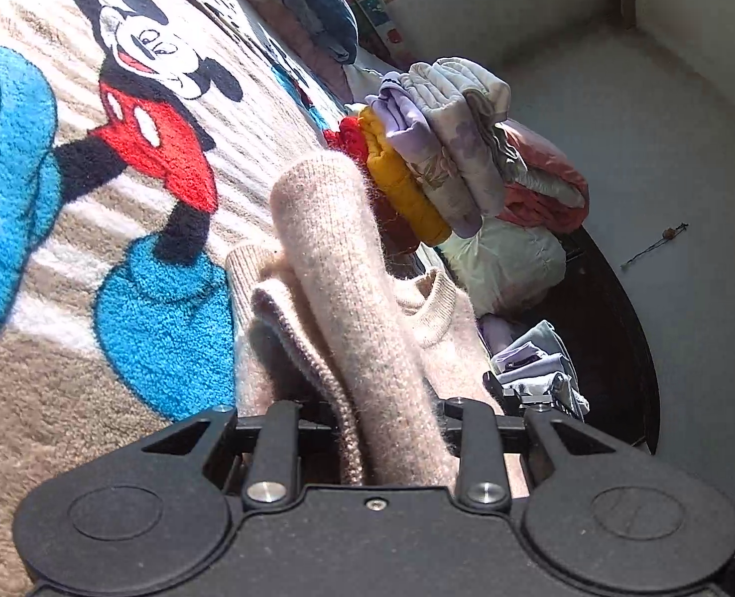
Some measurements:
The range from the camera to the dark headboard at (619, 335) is one hundred fourteen centimetres.
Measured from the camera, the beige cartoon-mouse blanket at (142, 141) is fourteen centimetres away.
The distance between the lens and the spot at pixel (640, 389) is one hundred four centimetres.
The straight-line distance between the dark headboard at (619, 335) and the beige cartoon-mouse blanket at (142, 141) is one hundred forty-six centimetres.
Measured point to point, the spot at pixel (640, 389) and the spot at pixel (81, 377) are one hundred forty-six centimetres apart.
